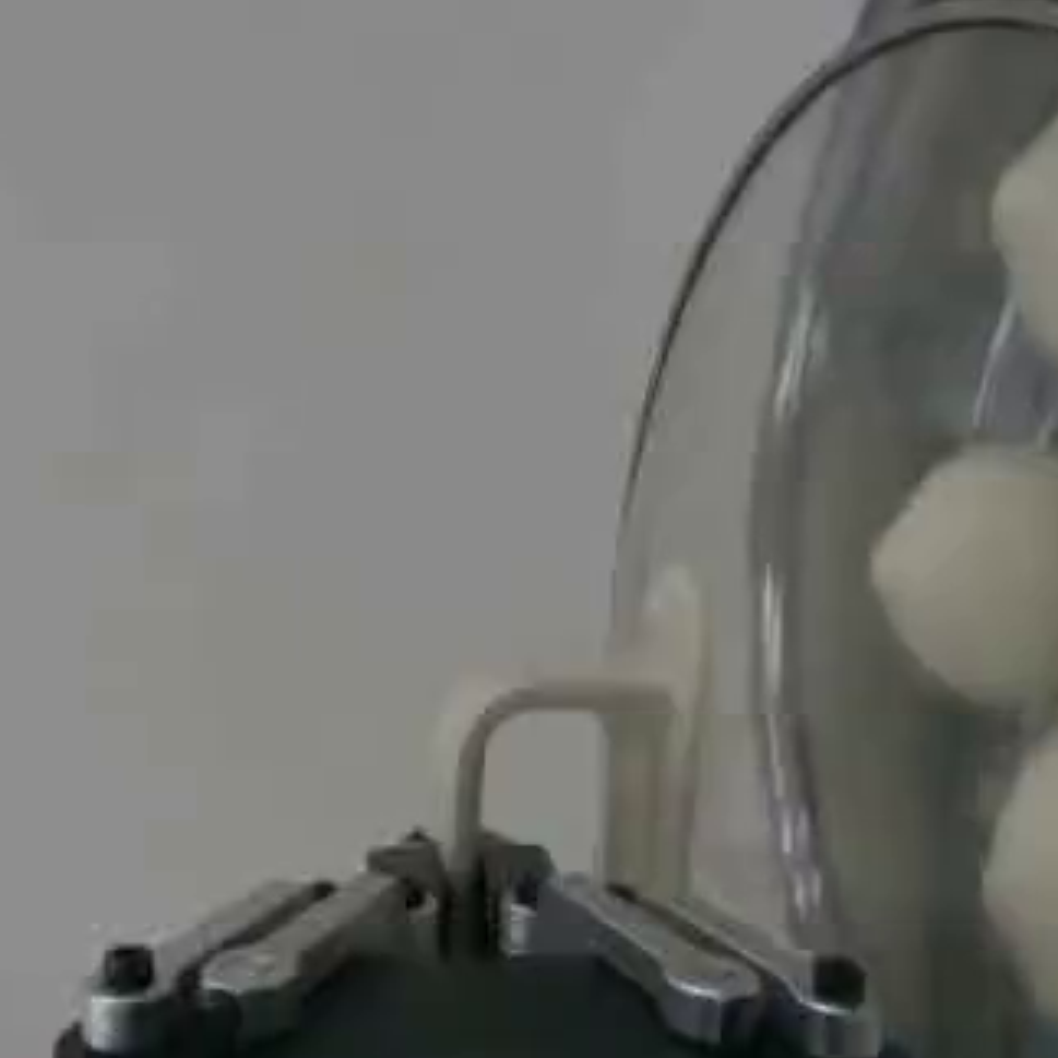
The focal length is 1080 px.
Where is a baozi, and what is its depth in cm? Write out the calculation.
Position in the image: (1003, 571)
Endpoints: (995, 447), (995, 705)
Size in the image = 705 - 447 = 258 px
Actual size ≈ 7.4 cm
Distance from the camera = focal length * actual size / size in the image = 1080 * 7.4 / 258 = 31.0 cm
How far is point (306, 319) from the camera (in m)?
0.542
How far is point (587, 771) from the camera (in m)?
0.549
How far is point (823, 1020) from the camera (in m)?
0.118
